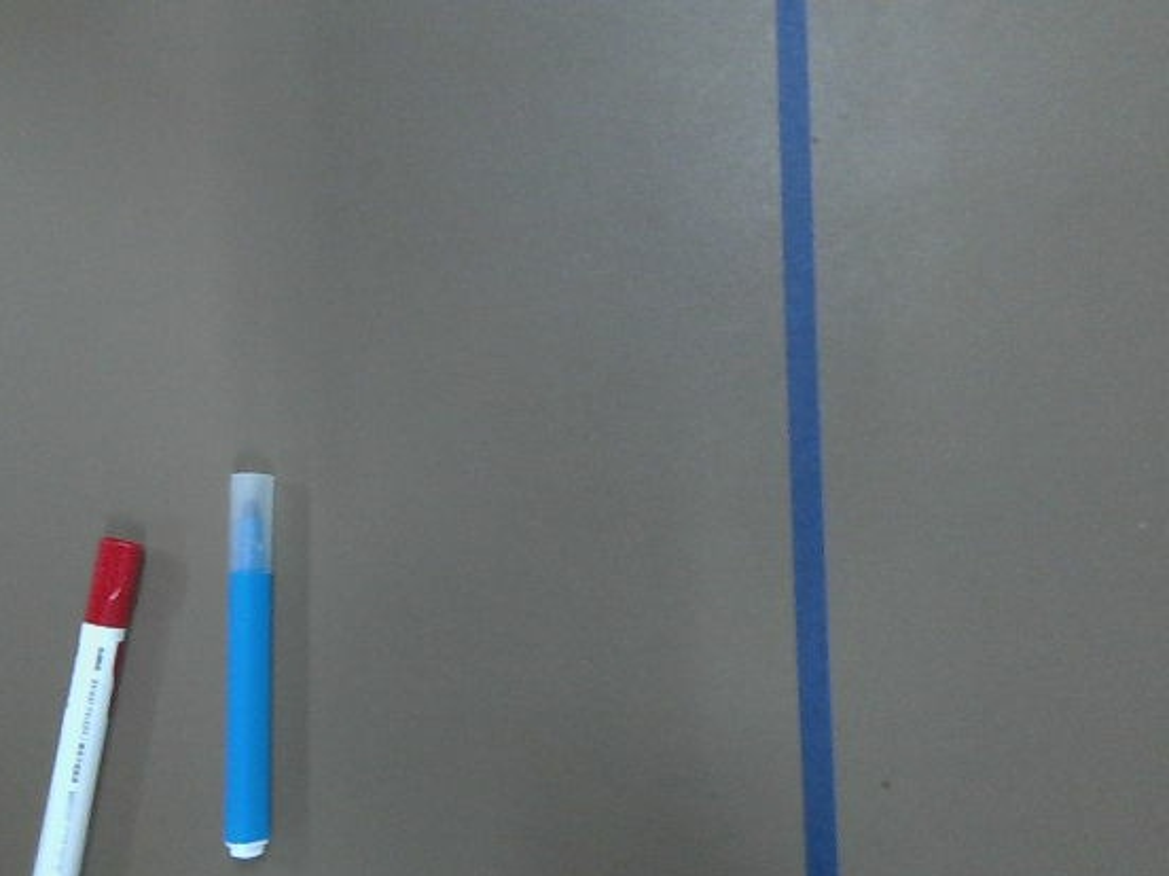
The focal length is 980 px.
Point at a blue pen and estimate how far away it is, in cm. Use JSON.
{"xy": [253, 487], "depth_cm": 34.6}
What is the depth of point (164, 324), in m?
0.37
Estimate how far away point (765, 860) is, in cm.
31.7
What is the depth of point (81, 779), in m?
0.35
